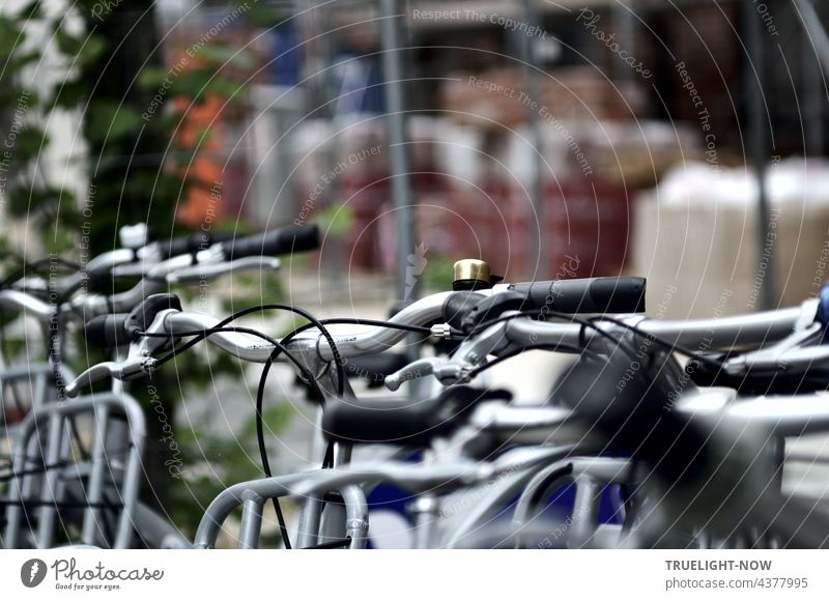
The bicycle brake lever at (222, 268) has a depth from the camera of 1.70 metres.
